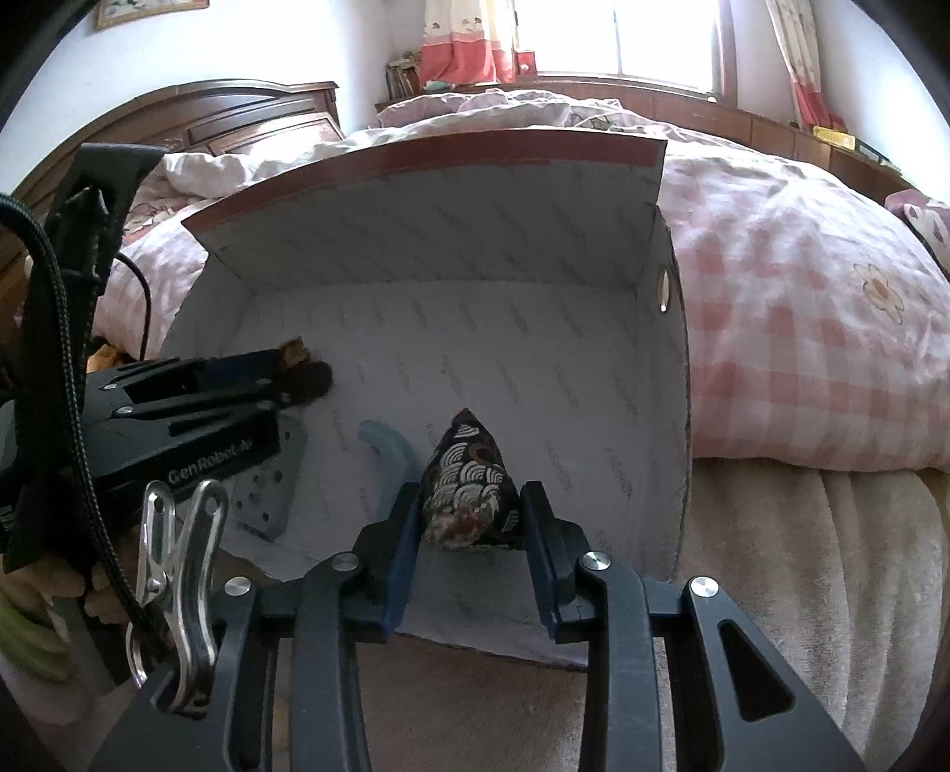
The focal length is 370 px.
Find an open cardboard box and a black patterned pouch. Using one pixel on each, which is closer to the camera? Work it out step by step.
Open cardboard box: pixel (445, 237), depth: about 16.7 cm
Black patterned pouch: pixel (469, 493), depth: about 10.6 cm
Comparison: 10.6 < 16.7
Closer: black patterned pouch
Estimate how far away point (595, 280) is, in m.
0.172
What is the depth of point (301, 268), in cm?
20.8
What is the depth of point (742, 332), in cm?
13.9
